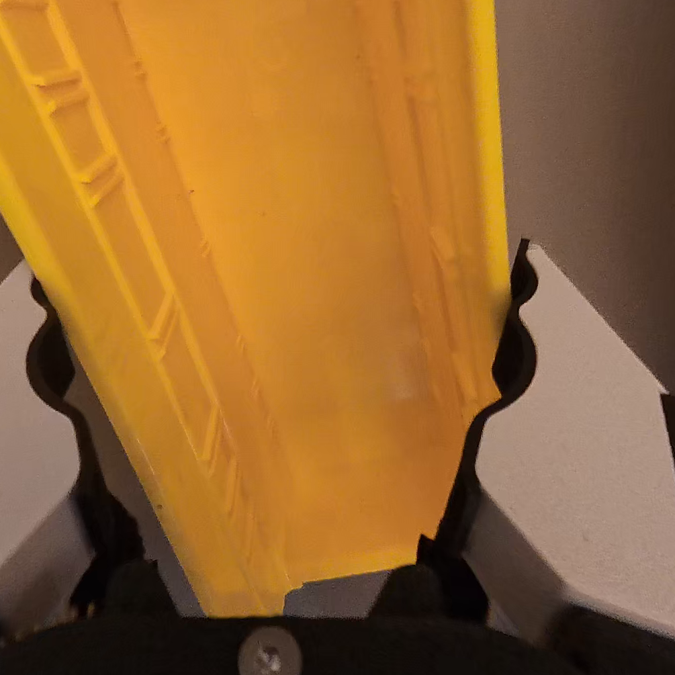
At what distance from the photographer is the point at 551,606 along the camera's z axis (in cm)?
6.6

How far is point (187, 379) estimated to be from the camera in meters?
0.170

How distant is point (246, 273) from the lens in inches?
8.74

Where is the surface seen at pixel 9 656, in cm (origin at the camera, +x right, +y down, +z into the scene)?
(-3.1, 2.9, 5.1)

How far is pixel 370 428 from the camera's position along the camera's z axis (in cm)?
25.8

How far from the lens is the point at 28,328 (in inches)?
3.69

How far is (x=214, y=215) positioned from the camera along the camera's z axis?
8.17 inches

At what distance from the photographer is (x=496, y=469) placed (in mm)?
77

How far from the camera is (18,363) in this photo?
8.7 centimetres

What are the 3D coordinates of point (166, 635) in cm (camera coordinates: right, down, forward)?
(-1.7, 2.8, 5.4)

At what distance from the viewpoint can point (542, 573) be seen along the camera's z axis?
0.067 m
